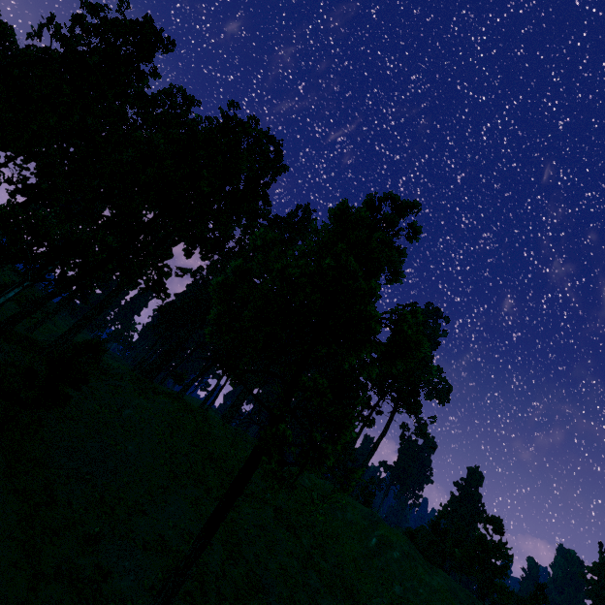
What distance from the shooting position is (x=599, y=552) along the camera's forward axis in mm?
69202

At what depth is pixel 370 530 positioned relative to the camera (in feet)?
111

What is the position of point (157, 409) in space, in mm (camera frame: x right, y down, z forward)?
(-12217, 8942, 26274)

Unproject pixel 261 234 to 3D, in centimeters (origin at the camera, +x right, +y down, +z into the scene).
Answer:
(-143, -242, 1077)

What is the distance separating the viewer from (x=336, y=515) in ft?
112

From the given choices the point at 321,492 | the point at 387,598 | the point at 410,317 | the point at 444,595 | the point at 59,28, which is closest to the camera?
the point at 410,317

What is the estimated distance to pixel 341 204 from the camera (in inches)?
574

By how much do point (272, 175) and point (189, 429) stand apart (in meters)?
33.1

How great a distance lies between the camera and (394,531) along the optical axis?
34638 mm

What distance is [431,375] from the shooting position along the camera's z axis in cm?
1138

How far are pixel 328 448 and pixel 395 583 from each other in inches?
1197

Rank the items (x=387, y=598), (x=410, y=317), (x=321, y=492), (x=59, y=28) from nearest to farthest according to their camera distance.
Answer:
1. (x=410, y=317)
2. (x=59, y=28)
3. (x=387, y=598)
4. (x=321, y=492)

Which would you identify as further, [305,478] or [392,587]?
[305,478]

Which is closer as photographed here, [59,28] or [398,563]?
[59,28]

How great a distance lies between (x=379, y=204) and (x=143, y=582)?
22.6 meters

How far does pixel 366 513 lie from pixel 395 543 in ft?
14.3

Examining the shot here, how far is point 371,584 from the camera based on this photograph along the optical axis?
27.6m

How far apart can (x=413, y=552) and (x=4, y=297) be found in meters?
45.1

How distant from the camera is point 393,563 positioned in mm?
30340

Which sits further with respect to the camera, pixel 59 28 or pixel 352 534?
pixel 352 534

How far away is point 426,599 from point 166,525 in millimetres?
24805

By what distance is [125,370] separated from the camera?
104 feet

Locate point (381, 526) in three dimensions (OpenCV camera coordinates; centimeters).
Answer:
(881, 2488, 3488)
